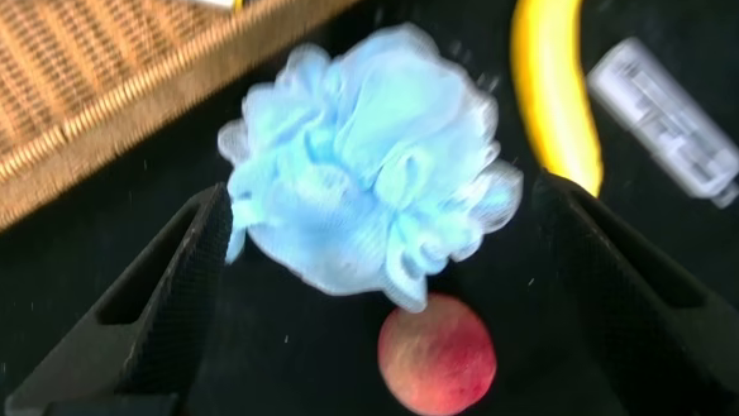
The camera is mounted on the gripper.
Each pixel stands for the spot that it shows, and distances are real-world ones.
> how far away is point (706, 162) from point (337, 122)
29.3 cm.
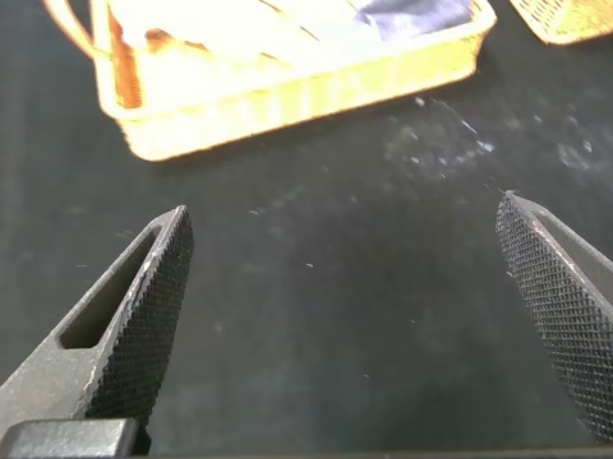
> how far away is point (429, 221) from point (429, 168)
6.0 cm.
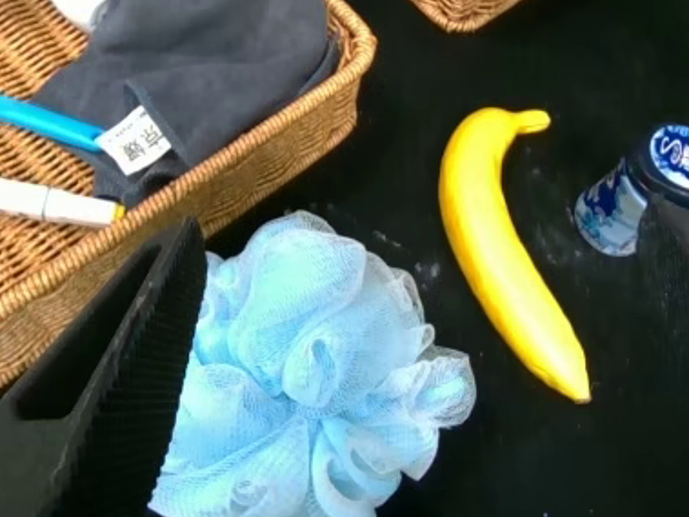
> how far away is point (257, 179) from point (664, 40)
33.5 cm.
